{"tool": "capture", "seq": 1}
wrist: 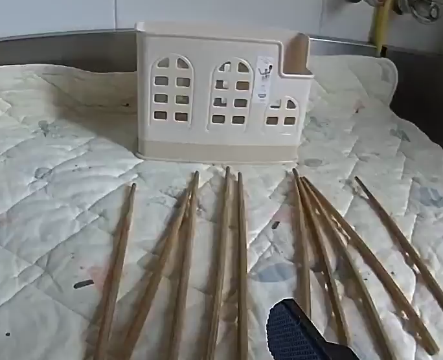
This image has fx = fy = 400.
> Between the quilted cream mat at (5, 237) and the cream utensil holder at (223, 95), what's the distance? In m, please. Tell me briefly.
The distance is about 0.253 m.
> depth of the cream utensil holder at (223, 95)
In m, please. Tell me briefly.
I'd say 0.408 m.
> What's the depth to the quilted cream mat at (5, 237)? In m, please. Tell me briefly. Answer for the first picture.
About 0.294 m from the camera.
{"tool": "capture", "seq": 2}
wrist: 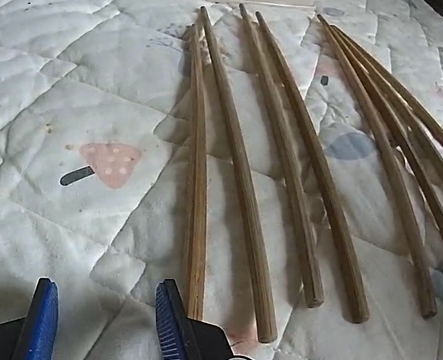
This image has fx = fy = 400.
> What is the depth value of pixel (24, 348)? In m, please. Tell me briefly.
Roughly 0.076 m from the viewpoint.
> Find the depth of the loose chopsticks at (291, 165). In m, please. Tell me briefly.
That's 0.190 m.
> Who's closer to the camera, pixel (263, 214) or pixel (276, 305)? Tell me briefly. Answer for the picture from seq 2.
Pixel (276, 305) sits closer.
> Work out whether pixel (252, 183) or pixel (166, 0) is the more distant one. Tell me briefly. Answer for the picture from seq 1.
The more distant is pixel (166, 0).
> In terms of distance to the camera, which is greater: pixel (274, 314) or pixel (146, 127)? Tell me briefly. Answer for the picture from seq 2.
Pixel (146, 127) lies farther out.
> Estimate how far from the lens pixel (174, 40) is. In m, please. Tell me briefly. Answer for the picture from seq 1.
Approximately 0.370 m.
